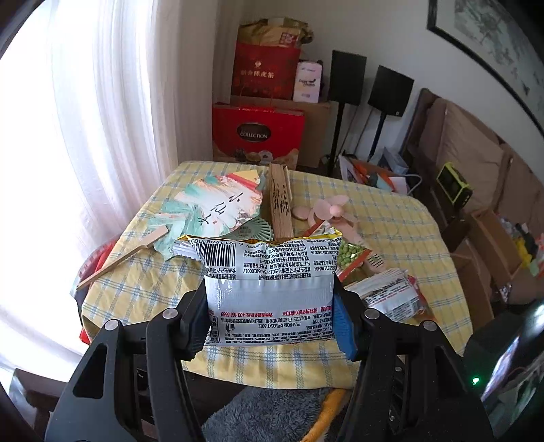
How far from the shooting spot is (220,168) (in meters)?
0.436

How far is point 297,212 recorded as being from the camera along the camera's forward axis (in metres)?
0.344

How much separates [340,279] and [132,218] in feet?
1.714

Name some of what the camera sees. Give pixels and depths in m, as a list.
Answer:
- snack bag (269, 289): 0.086 m
- worktop (391, 218): 0.365 m

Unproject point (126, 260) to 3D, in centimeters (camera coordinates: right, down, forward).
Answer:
(-20.6, 6.0, 24.7)

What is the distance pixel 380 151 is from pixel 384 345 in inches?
49.86

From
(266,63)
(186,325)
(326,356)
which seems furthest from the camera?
(266,63)

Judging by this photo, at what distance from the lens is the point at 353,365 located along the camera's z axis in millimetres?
172

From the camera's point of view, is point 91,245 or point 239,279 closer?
point 239,279

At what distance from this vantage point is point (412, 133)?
0.881 metres

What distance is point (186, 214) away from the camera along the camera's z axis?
0.295 metres

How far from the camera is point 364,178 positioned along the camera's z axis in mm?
763

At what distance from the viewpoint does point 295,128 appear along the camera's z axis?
636 mm

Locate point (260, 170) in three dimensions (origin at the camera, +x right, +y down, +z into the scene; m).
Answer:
(-0.021, -0.101, 0.433)

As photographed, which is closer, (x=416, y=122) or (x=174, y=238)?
(x=174, y=238)

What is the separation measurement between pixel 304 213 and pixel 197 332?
29.1 centimetres

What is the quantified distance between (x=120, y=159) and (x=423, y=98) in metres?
1.331

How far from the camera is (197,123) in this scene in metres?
0.510
